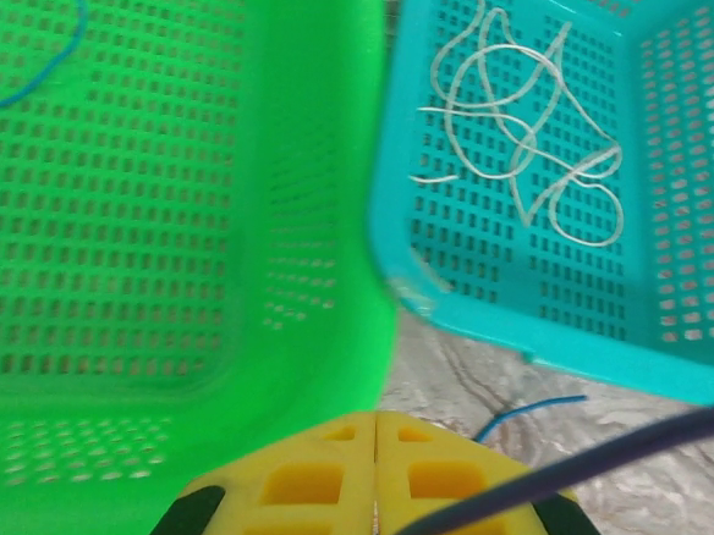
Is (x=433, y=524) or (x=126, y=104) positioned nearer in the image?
(x=433, y=524)

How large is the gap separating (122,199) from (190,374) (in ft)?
0.286

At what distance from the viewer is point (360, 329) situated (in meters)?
0.148

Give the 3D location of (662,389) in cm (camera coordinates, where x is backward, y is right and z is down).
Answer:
(-17.1, 11.1, 4.4)

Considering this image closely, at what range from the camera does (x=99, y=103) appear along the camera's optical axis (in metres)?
0.234

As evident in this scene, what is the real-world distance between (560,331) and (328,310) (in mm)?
79

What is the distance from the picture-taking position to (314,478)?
0.235 feet

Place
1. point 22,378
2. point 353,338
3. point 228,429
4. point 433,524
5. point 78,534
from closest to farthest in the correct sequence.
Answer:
point 433,524, point 78,534, point 353,338, point 228,429, point 22,378

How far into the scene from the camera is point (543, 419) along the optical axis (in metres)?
0.271

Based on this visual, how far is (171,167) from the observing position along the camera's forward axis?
0.776 feet

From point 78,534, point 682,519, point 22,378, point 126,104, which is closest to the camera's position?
point 78,534

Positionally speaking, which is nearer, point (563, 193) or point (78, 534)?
point (78, 534)

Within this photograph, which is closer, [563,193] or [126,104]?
[126,104]

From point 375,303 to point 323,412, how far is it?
3.6cm

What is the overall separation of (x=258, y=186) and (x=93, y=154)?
0.077 meters

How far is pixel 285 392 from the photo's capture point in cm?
16.7

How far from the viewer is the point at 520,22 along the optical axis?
355 millimetres

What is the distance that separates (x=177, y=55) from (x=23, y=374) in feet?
0.562

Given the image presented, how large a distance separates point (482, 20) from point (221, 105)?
20.7 centimetres

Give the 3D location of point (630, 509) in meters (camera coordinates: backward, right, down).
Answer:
(-0.273, 0.158, 0.140)

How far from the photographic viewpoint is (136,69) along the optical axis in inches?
9.63

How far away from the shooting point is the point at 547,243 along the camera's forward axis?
0.997ft

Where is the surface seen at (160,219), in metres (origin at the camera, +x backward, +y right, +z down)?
(-0.228, -0.093, -0.023)
